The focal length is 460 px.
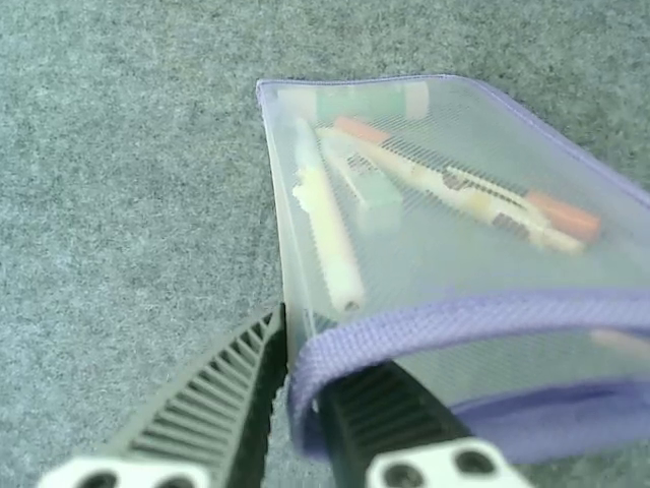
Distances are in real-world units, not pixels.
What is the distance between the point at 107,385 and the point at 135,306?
0.157 feet

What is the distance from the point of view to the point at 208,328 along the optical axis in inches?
10.45

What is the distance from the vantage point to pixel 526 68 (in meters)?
0.272

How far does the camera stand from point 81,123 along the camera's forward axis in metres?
0.271

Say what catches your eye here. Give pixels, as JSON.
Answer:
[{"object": "pouch", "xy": [457, 234]}, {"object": "pale green eraser", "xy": [378, 189]}, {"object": "yellow pen", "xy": [327, 229]}, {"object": "orange-tipped pen", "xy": [477, 198]}]

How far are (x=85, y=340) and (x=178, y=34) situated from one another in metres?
0.187

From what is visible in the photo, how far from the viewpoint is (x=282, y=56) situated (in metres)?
0.273

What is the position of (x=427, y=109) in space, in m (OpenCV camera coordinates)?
(0.054, -0.070, 0.240)

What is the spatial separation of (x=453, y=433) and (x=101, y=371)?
0.792 feet

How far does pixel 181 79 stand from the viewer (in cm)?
27.2

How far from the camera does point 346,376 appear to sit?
0.100 m

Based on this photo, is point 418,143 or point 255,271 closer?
point 418,143

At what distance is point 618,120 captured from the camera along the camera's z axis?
27.1cm

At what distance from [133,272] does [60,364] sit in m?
0.067

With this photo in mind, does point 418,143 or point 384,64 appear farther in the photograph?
point 384,64

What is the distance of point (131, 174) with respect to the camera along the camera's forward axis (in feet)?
0.885

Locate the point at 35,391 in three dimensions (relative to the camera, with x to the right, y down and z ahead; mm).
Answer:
(-166, 85, 265)
